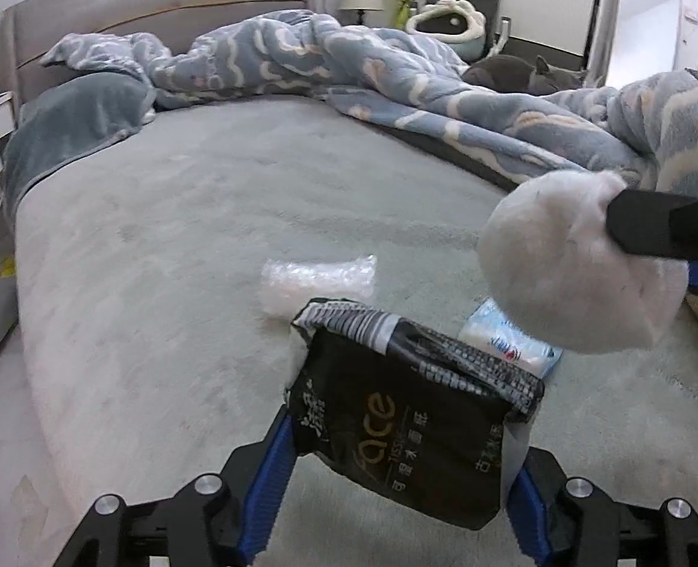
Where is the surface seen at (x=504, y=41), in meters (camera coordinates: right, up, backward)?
(0.779, 1.329, -1.547)

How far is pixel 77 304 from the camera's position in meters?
0.254

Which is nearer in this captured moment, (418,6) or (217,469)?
(217,469)

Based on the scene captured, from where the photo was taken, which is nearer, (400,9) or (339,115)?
(339,115)

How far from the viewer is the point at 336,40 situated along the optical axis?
1.956 feet

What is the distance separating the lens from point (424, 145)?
477mm

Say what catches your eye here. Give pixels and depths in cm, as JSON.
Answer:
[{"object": "grey cat", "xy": [521, 74], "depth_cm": 59.4}, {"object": "bed", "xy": [184, 257], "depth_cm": 28.5}, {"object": "black tissue pack", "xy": [413, 426], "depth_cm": 8.4}]

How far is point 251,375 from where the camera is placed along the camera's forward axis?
0.197 meters

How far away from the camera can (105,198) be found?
396mm

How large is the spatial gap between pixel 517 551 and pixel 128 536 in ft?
0.488

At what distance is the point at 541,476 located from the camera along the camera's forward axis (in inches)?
2.79

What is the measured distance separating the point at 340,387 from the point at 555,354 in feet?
0.493

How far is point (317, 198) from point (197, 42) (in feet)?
4.466

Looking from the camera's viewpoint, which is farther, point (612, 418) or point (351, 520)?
point (612, 418)

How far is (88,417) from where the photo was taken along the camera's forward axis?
17.8cm

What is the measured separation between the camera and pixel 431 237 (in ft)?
0.985

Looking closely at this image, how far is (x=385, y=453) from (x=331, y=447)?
17 millimetres

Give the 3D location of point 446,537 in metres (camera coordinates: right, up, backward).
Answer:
(0.039, -0.107, -0.126)
